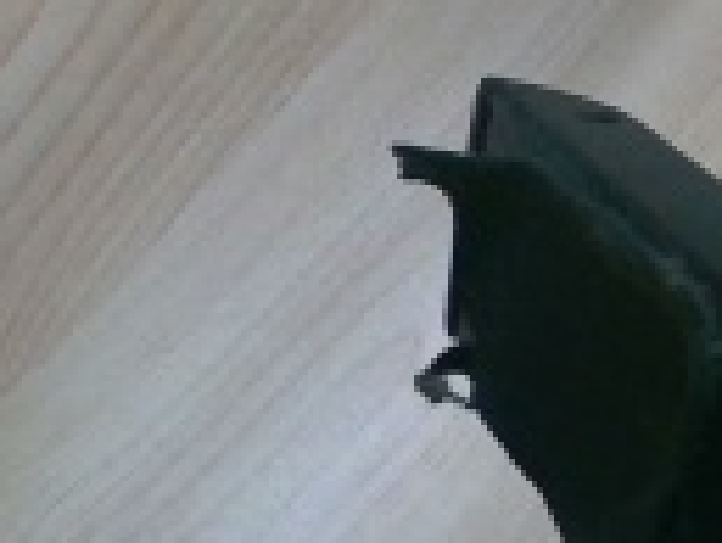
- Of the two, point <109, 97> and point <702, 8>, which is closest to the camera?
(a) point <109, 97> (b) point <702, 8>
- (a)
- is point <500, 394> behind point <215, 69> depth-wise
(a) No (b) Yes
- (a)
- How much farther from the viewer is point <159, 120> than point <607, 187>?
(a) 8.9 cm (b) 12.7 cm (c) 18.2 cm
- (b)
- What depth would a depth sensor at the camera report for point <153, 478>?
(a) 10.7 cm (b) 21.3 cm
- (b)
